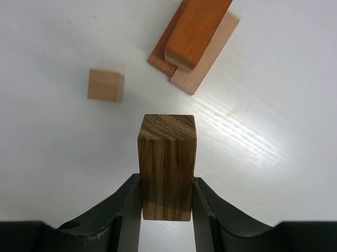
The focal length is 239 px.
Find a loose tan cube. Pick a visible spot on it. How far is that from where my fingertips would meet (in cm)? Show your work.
Where the fingertips would meet: pixel (165, 182), depth ≈ 14.9 cm
Loose tan cube: pixel (106, 84), depth ≈ 23.3 cm
Forward = object depth − fingertip depth = 23.3 − 14.9 = 8.4 cm
Right of the fingertips ≈ -6.0 cm
Down from the fingertips ≈ -8.4 cm
Total distance = √(forward² + right² + down²) = √(8.4² + (-6.0)² + (-8.4)²) = 13.3 cm
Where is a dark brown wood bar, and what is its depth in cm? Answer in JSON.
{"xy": [167, 166], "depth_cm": 12.4}
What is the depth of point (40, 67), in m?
0.258
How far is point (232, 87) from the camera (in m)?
0.262
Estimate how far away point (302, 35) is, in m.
0.253
